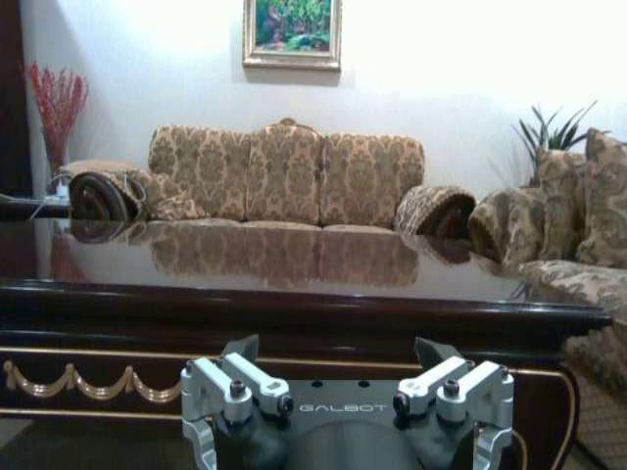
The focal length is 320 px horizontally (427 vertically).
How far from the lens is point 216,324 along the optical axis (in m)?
0.599

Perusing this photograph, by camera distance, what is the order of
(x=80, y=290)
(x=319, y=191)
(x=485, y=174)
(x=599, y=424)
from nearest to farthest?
(x=80, y=290) → (x=599, y=424) → (x=319, y=191) → (x=485, y=174)

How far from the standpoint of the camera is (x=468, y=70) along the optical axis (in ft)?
8.524

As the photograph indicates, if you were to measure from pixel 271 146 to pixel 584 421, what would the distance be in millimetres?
2058

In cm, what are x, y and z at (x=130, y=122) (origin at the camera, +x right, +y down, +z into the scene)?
(-157.5, -74.4, 268.7)

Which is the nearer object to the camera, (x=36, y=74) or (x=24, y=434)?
(x=24, y=434)

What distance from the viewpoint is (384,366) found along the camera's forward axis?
1.981 feet

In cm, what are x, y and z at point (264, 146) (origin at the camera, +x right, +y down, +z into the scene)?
(-39.4, -52.7, 239.3)

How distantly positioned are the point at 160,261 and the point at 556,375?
84.9cm

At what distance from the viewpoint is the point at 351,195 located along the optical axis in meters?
2.319

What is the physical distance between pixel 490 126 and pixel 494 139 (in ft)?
0.282

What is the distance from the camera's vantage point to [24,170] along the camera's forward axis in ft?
8.684

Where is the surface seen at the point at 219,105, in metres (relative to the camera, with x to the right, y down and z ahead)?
(-0.809, -0.846, 2.664)

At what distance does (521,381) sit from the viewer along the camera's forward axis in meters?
0.612

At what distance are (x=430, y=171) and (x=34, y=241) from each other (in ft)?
8.314

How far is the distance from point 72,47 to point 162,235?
8.358ft

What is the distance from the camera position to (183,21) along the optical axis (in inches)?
102.96

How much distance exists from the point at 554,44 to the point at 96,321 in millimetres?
3321

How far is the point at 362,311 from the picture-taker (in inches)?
22.66

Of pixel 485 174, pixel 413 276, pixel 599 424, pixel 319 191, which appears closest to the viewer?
pixel 413 276

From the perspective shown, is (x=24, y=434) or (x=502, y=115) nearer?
(x=24, y=434)

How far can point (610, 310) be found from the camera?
0.906 meters
